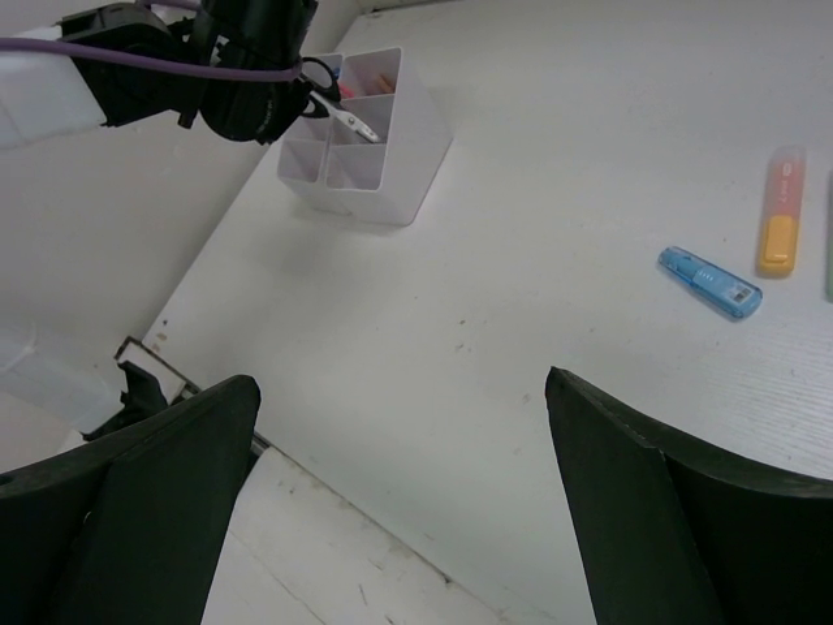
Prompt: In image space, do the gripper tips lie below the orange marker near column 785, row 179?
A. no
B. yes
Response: B.

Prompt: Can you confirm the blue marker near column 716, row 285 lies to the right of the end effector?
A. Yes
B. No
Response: A.

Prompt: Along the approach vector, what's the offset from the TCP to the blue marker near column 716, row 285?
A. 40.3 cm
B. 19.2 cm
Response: B.

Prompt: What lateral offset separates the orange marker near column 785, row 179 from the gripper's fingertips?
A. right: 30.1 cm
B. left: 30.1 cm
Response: A.

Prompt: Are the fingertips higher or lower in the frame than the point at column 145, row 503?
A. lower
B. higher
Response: B.

